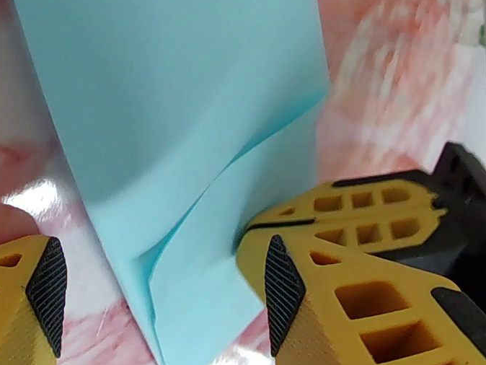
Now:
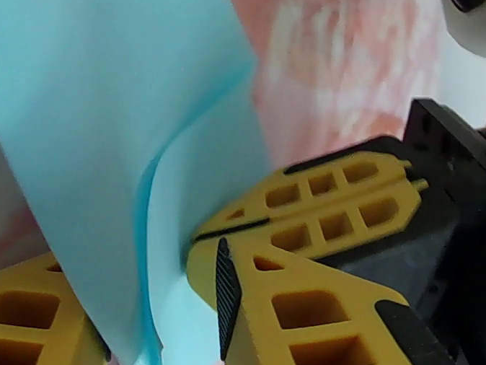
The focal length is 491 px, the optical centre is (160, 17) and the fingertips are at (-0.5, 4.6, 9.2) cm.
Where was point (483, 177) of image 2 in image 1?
out of view
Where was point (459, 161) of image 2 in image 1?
[475, 200]
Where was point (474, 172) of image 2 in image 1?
[485, 211]
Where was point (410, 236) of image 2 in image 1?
[425, 250]
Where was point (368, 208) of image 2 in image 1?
[396, 224]
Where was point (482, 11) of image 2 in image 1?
out of view
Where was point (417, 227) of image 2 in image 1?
[431, 245]
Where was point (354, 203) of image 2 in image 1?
[386, 219]
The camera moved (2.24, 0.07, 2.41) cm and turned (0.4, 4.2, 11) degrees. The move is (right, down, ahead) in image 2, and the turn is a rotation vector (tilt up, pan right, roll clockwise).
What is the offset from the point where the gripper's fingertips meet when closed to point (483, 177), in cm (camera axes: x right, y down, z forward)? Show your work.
Same point in image 1: out of view, so can't triangulate
Depth ≈ 10.2 cm
Right of the camera ≈ 8.6 cm
Down from the camera ≈ 4.2 cm
From the fingertips = (right, down, depth) − fingertips = (8.6, 4.2, 10.2) − (-0.5, 4.6, 9.2) = (9.1, -0.4, 1.0) cm
Between the fingers? no
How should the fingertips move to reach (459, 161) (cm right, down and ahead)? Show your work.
Same point in image 1: (475, 200)
Lens distortion: too large to triangulate
Depth ≈ 11.5 cm
Right of the camera ≈ 8.6 cm
Down from the camera ≈ 4.1 cm
From the fingertips = (right, down, depth) − fingertips = (8.6, 4.1, 11.5) − (-0.5, 4.6, 9.2) = (9.1, -0.5, 2.3) cm
Between the fingers? no
